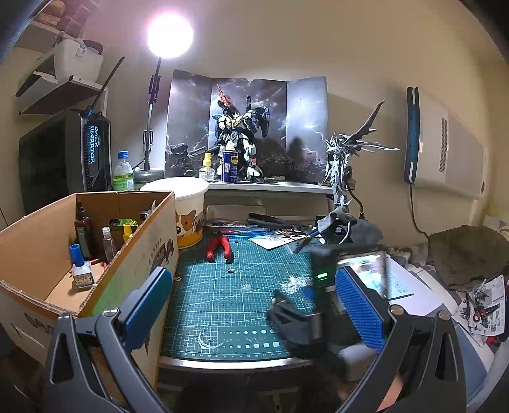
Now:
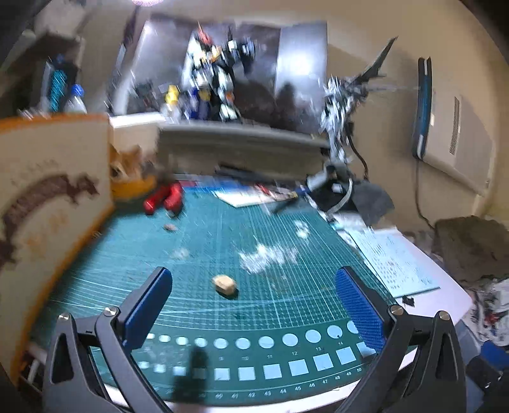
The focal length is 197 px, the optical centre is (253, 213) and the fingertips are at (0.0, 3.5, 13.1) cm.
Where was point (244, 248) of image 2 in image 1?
[282, 279]
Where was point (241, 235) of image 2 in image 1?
[277, 270]
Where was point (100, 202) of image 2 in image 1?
[174, 254]
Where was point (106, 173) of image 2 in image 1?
[175, 233]
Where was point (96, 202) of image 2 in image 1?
[173, 255]
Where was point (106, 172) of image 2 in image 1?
[175, 233]
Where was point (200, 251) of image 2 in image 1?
[255, 284]
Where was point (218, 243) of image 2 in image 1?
[264, 277]
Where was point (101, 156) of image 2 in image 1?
[173, 223]
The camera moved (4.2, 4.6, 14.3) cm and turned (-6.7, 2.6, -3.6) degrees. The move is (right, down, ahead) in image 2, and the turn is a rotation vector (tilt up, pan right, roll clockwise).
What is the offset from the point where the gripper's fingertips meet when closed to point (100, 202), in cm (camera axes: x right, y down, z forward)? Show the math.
Same point in image 1: (174, 254)
Lens distortion: too large to triangulate
Estimated depth ≈ 21.6 cm
Right of the camera ≈ -21.7 cm
Down from the camera ≈ -1.5 cm
From the fingertips = (right, down, depth) − fingertips = (-21.7, -1.5, 21.6) − (0.0, 3.5, 13.1) = (-21.7, -5.0, 8.5) cm
Would the fingertips close on that exact spot? no
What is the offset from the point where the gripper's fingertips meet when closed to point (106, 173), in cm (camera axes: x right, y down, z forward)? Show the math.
Same point in image 1: (175, 233)
Lens distortion: too large to triangulate
Estimated depth ≈ 22.8 cm
Right of the camera ≈ -21.8 cm
Down from the camera ≈ -5.9 cm
From the fingertips = (right, down, depth) − fingertips = (-21.8, -5.9, 22.8) − (0.0, 3.5, 13.1) = (-21.8, -9.4, 9.7) cm
Would the fingertips close on that exact spot? no
